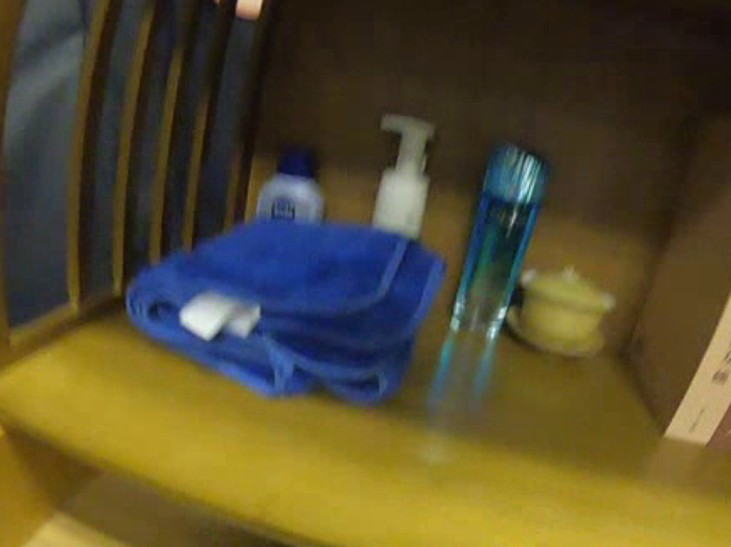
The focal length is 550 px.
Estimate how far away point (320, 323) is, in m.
0.331
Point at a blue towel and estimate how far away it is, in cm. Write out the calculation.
Pixel: (342, 278)
Opposite edges: (126, 294), (422, 318)
Span in the image = sqrt((422 - 126)^2 + (318 - 294)^2) = 297 px
Physical span: about 19.5 cm
Distance from the camera = focal length * physical span / span in the image = 550 * 19.5 / 297 = 36.1 cm
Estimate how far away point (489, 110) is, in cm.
45.8
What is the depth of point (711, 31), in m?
0.351
